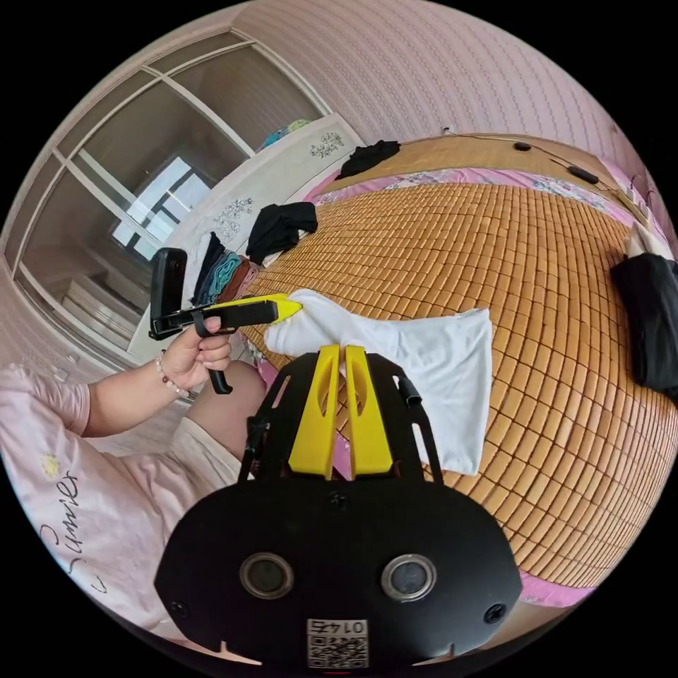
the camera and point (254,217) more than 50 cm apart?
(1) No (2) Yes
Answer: (2) Yes
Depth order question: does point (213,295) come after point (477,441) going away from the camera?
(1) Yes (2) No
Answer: (1) Yes
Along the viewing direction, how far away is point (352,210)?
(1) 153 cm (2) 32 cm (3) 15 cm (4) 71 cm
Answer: (4) 71 cm
